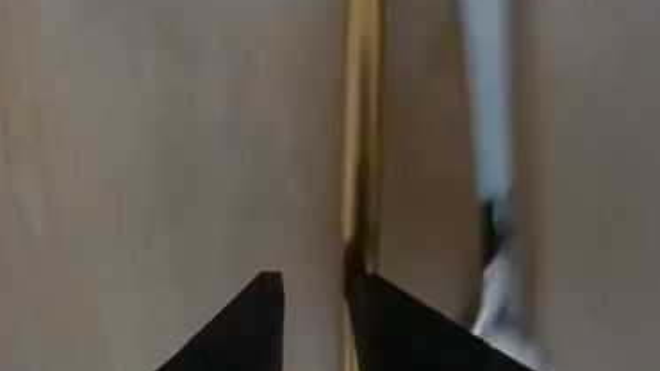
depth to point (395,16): 4 in
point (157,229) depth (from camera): 4 in
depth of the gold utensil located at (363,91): 4 in
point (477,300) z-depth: 4 in
